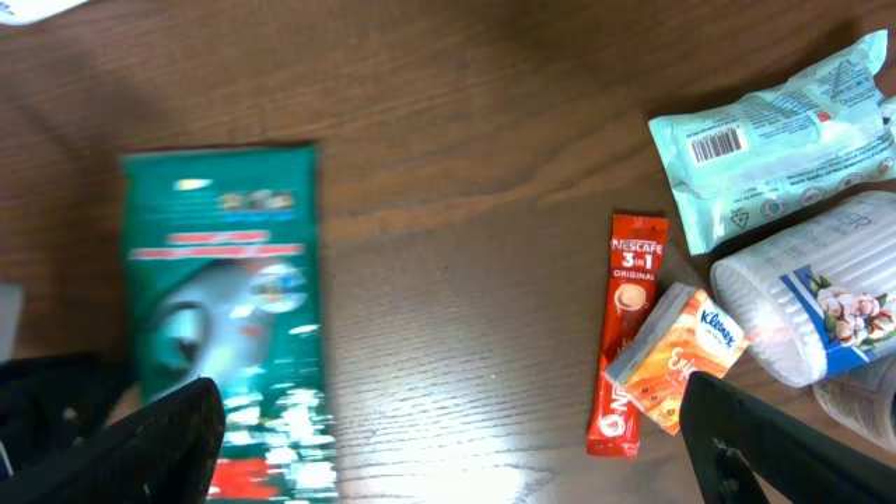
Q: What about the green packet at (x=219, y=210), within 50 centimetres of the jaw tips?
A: Yes
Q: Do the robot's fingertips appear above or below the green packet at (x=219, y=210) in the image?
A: Below
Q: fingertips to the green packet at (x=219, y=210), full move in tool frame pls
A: 15.2 centimetres left, 3.1 centimetres down, 21.4 centimetres forward
